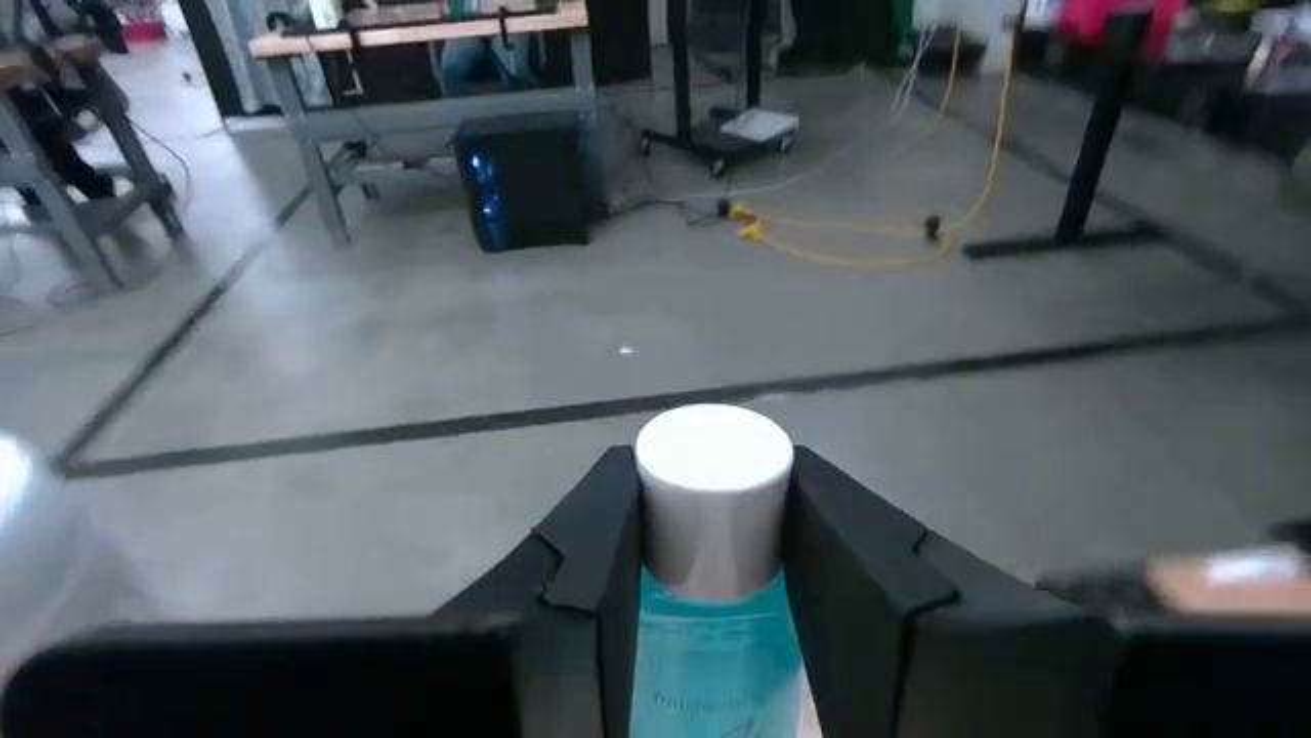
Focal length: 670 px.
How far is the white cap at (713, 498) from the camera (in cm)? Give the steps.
Physical size ~ 2.9 cm
Endpoints: (713, 404), (713, 601)
Apparent size = 601 - 404 = 197 px
Distance from the camera = focal length * physical size / apparent size = 670 * 2.9 / 197 = 9.9 cm
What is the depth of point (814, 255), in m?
2.545
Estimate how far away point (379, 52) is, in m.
2.683
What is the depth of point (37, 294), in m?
2.644
